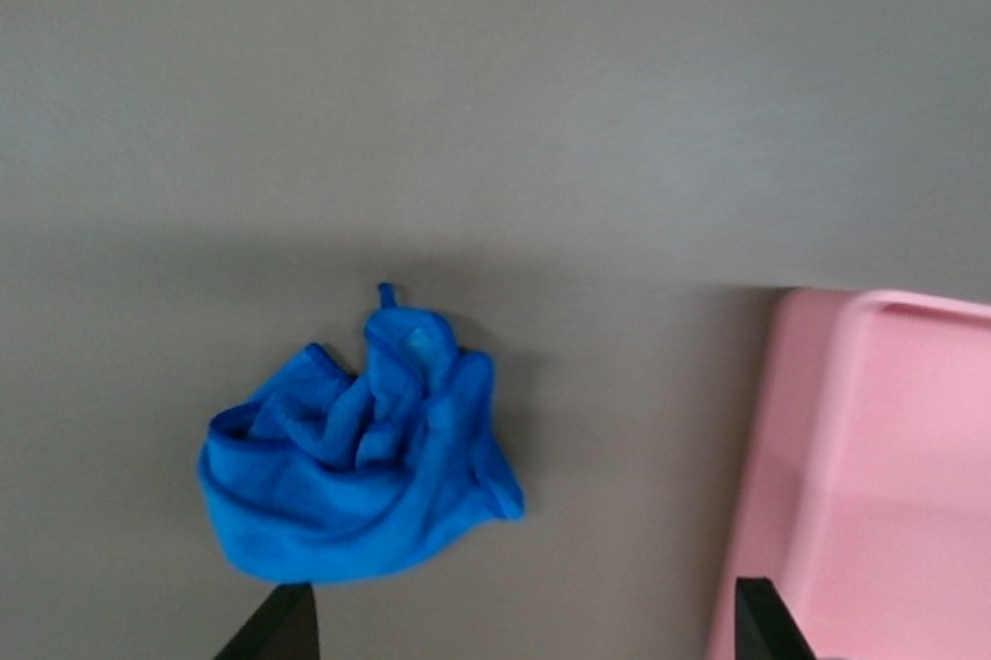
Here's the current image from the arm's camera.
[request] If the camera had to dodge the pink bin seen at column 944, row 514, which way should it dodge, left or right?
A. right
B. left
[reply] B
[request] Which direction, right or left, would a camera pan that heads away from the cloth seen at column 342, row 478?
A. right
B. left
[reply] A
